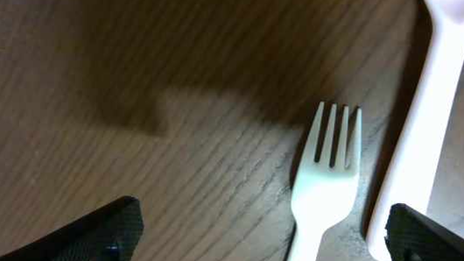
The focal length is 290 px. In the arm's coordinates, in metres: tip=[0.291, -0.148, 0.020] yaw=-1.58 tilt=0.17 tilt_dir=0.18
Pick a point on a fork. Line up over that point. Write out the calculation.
Fork: pixel (326, 186)
Where the gripper would land: (264, 177)
Offset right in the image ≈ 0.025 m
Offset up in the image ≈ 0.002 m
Image right, in the arm's axes = (cos(yaw), sin(yaw)) = (cos(-1.58), sin(-1.58)) = (-0.009, -1.000)
Image up, in the arm's axes = (-sin(yaw), cos(yaw)) = (1.000, -0.009)
Move = offset right · image right + offset up · image up = 0.025 · (-0.009, -1.000) + 0.002 · (1.000, -0.009) = (0.002, -0.025) m
Target = tip + move = (0.291, -0.148) + (0.002, -0.025) = (0.293, -0.173) m
Length of the move = √(0.002² + (-0.025)²) = 0.025 m
Lined up before the move (within 0.02 m)? 0.025 ≥ 0.02, so no
